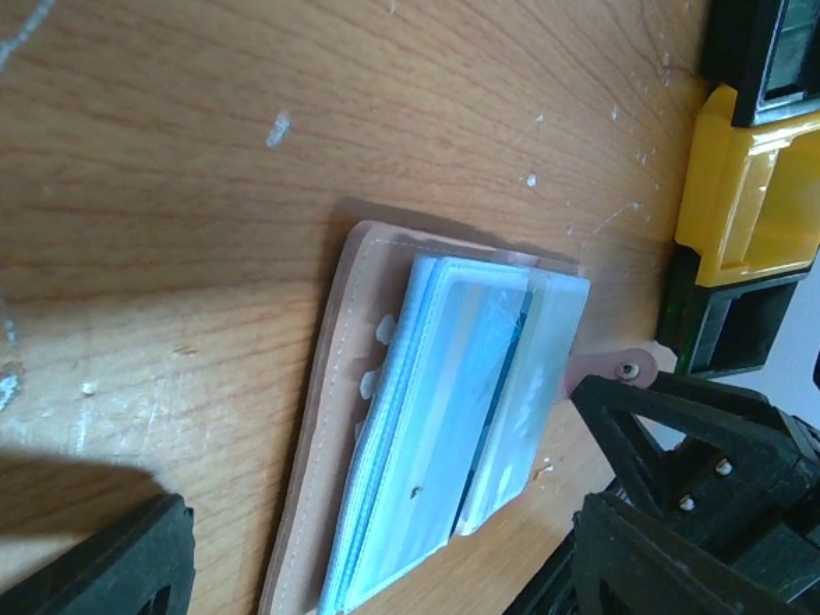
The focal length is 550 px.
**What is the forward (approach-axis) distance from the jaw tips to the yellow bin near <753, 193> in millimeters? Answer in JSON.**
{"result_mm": 241}

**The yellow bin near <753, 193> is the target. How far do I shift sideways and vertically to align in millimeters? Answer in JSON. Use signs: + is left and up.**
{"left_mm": -212, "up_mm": 13}

